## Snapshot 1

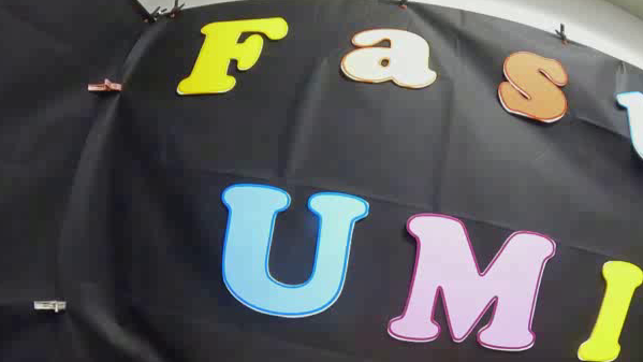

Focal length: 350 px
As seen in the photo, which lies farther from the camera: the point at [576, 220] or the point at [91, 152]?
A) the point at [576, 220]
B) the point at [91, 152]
B

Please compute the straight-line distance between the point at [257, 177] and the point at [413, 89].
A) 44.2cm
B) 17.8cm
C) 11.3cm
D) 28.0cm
A

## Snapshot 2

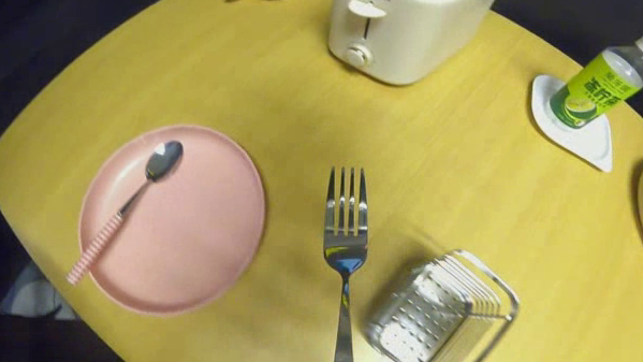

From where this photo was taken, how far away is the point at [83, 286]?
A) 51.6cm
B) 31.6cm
B

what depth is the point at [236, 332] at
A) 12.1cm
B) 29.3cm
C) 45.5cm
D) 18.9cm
B

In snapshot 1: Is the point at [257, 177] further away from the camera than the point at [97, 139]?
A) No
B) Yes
A

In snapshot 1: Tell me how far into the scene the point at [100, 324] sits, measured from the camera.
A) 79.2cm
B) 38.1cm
A

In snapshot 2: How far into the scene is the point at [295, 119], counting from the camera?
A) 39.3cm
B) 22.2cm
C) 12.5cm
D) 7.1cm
A

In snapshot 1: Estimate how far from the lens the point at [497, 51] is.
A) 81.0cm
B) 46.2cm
A

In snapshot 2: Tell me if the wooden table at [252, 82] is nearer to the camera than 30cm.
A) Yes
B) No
B

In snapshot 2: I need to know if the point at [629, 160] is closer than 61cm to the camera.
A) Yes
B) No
A

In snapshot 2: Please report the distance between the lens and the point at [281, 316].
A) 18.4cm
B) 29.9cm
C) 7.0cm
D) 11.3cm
B

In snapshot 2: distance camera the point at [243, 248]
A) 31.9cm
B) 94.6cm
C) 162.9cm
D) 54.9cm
A

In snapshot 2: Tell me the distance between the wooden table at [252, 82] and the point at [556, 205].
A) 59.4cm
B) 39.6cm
B

